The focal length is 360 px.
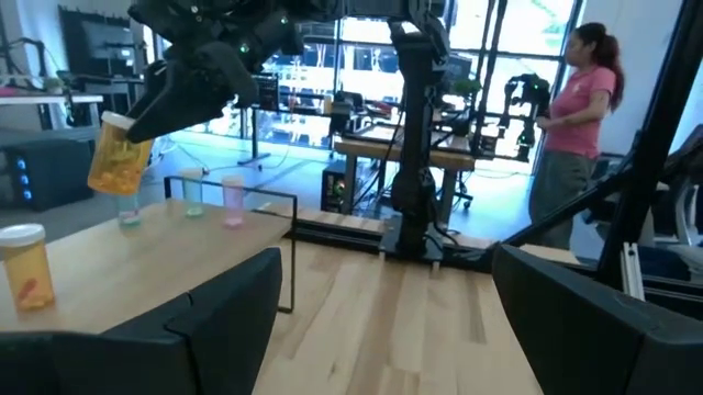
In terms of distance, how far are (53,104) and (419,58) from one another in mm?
3981

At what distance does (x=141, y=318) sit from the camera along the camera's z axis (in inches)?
2.51

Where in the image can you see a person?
[571, 121]

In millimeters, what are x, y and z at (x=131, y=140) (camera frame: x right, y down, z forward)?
(-193, -52, 304)

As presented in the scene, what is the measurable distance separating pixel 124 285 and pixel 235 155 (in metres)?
4.441

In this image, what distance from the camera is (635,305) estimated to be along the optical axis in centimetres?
6.7

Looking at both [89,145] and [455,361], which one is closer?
[455,361]

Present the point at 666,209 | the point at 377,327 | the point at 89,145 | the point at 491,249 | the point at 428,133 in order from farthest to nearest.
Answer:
the point at 89,145, the point at 666,209, the point at 491,249, the point at 428,133, the point at 377,327

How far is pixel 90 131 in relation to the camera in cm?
333.7

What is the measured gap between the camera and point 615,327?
0.062 meters

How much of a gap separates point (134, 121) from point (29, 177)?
3310 millimetres

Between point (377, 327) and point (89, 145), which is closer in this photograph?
point (377, 327)

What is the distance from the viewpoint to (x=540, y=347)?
0.084 m

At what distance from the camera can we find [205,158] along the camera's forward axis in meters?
4.256

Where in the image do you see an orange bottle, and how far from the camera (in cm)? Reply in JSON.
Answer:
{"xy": [115, 159], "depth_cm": 30.5}

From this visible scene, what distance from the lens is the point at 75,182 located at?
3057 millimetres

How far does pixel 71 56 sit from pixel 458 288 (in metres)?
4.493

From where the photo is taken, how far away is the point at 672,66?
0.541m

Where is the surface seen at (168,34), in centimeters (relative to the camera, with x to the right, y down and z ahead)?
(-16.6, -14.9, 31.5)
